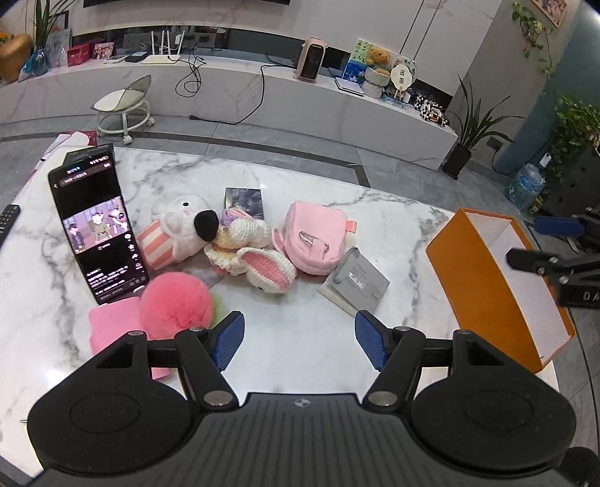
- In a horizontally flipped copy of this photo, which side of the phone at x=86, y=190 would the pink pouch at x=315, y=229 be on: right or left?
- Left.
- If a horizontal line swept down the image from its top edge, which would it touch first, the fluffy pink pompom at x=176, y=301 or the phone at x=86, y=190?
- The phone.
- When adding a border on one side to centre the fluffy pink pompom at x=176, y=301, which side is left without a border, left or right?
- Right.
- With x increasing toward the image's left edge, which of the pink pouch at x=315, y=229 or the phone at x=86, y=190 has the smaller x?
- The pink pouch.
